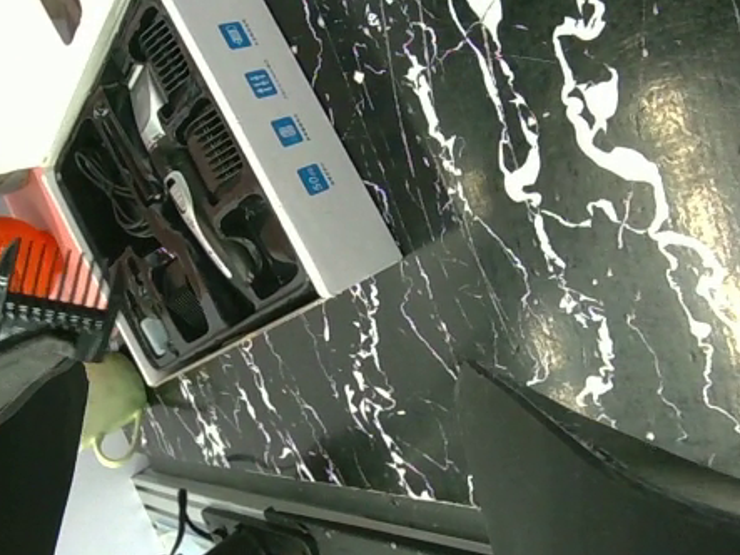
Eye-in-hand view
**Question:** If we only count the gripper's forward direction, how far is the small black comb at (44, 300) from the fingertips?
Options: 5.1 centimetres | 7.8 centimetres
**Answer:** 7.8 centimetres

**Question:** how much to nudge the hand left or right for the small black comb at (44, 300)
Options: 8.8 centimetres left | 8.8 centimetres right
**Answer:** 8.8 centimetres left

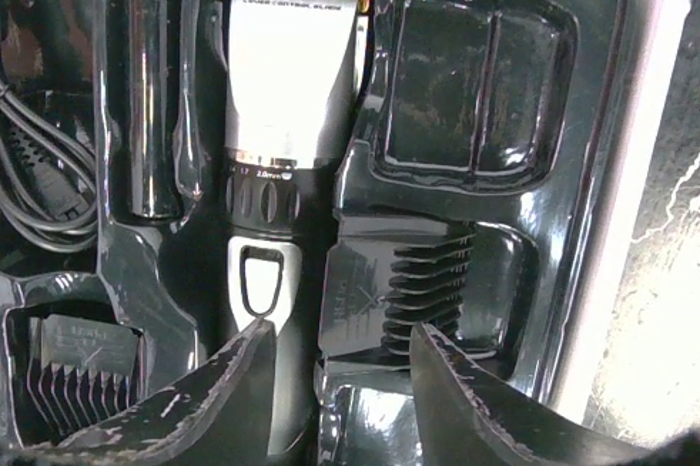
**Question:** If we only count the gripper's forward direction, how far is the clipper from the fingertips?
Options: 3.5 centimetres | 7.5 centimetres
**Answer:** 7.5 centimetres

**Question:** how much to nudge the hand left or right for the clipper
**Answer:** 1.2 centimetres left

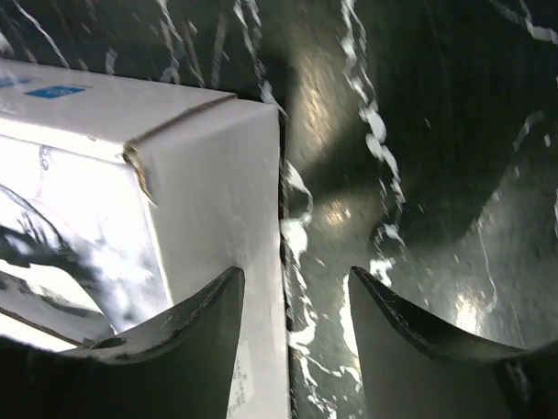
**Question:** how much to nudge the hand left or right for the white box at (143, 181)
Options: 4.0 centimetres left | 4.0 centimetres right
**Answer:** 4.0 centimetres left

